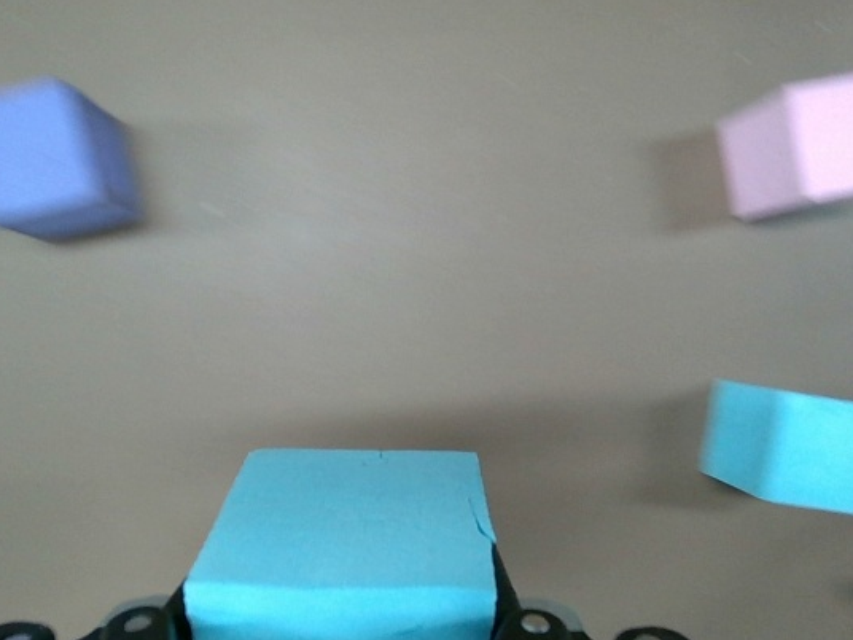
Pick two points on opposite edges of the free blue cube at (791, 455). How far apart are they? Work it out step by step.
Physical size ≈ 6.1 cm
Endpoints: (784, 505), (801, 393)
Size in pixels = √((801 − 784)² + (505 − 393)²) = 113 px
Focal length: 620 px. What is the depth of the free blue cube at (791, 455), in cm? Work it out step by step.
Depth = focal length × physical size ÷ size in pixels = 620 × 6.1 ÷ 113 = 33.5 cm
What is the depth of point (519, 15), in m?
0.37
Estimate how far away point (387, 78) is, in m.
0.37
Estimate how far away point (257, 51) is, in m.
0.36
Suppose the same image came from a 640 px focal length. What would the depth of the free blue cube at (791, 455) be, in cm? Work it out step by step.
Depth = focal length × physical size ÷ size in pixels = 640 × 6.1 ÷ 113 = 34.5 cm
